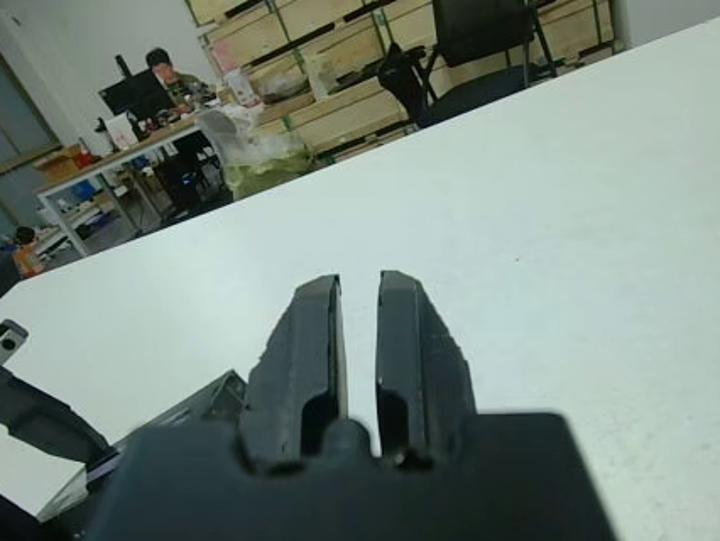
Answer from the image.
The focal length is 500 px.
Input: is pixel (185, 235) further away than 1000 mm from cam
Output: no
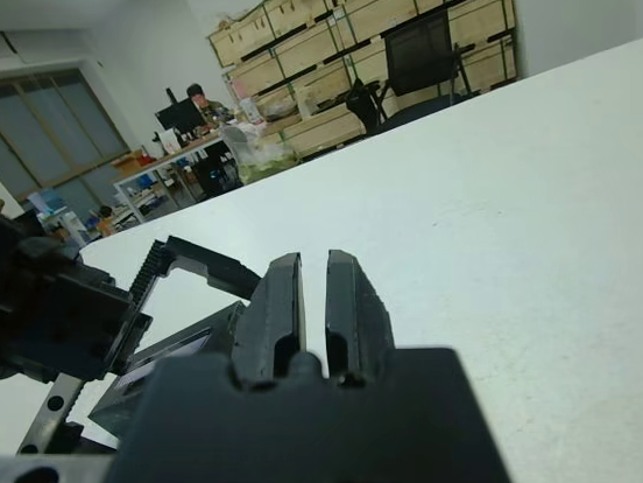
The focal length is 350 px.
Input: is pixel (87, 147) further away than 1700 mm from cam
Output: yes
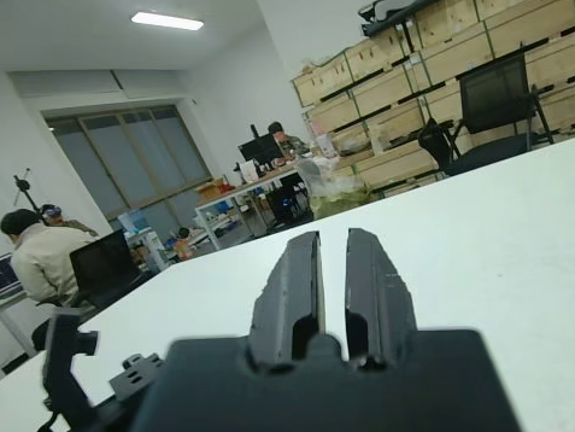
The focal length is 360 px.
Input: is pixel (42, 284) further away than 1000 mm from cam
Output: yes
